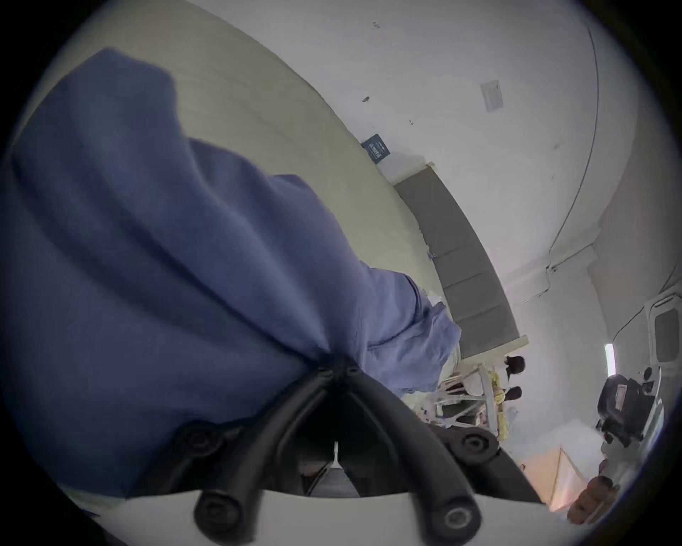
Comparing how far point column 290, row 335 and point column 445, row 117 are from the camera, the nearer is point column 290, row 335.
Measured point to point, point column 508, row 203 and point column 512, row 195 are 13.0 cm apart.
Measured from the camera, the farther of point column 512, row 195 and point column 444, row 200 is point column 512, row 195.
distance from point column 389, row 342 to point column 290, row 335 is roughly 10.0 cm
